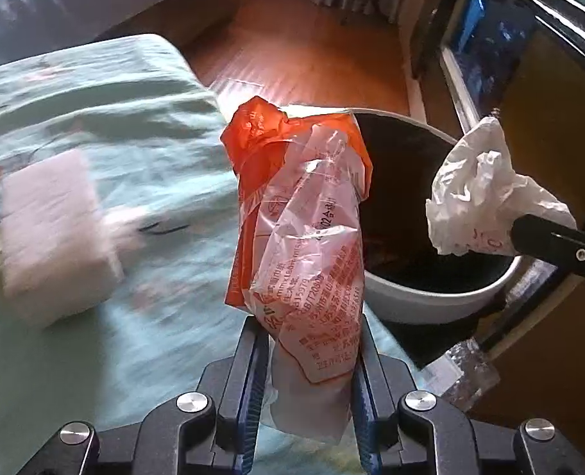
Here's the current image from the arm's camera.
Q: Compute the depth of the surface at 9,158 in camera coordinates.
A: ~23.9 cm
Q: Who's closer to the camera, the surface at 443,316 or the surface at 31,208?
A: the surface at 31,208
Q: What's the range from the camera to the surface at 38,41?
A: ~56.2 cm
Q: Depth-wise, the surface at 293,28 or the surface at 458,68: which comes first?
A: the surface at 458,68
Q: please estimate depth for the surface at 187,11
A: ~119.2 cm
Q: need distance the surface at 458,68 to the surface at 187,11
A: ~89.3 cm
